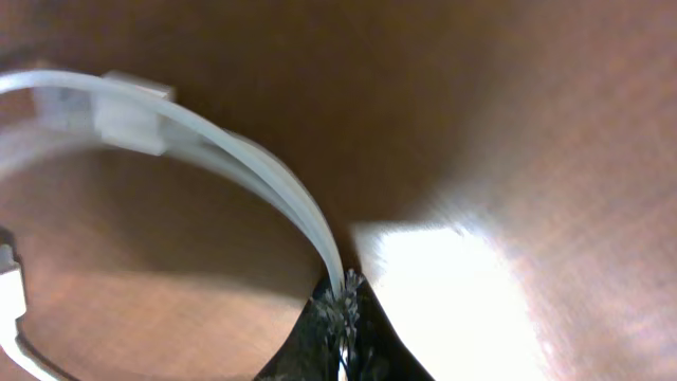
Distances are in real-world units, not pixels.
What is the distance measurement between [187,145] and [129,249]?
0.035 metres

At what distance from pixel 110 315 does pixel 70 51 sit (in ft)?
0.240

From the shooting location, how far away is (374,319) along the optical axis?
0.070 m

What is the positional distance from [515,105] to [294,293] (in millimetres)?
74

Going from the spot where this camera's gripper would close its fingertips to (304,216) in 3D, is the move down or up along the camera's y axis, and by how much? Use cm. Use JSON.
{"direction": "up", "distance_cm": 2.8}

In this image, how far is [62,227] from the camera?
8.9 cm

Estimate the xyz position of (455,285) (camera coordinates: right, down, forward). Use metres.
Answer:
(0.034, 0.027, 0.096)

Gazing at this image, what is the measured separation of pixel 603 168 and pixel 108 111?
4.61 inches

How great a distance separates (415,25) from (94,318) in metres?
0.117

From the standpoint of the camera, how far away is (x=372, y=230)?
89 millimetres

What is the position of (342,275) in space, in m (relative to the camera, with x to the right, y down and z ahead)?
(0.002, 0.023, 0.092)

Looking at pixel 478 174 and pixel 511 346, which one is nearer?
pixel 478 174

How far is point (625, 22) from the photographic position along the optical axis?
0.230 feet

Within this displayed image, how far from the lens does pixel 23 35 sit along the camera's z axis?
2.80 inches

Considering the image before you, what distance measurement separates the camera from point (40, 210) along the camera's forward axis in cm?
8.7

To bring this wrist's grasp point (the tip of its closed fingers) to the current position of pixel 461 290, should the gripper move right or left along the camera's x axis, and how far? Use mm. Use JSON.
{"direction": "right", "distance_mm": 36}

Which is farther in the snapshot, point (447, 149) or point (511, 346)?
point (511, 346)

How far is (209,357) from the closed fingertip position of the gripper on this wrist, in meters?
0.044

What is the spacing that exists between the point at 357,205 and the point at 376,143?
0.017 meters

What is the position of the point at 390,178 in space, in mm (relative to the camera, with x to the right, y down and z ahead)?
(13, -3, 83)

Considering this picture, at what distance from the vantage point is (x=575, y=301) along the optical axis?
0.323ft

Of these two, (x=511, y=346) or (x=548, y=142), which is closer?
(x=548, y=142)

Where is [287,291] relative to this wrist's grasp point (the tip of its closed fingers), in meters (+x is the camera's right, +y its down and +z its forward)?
(-0.013, -0.006, 0.001)

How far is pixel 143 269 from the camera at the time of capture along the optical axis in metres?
0.094

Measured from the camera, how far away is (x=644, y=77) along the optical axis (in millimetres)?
74
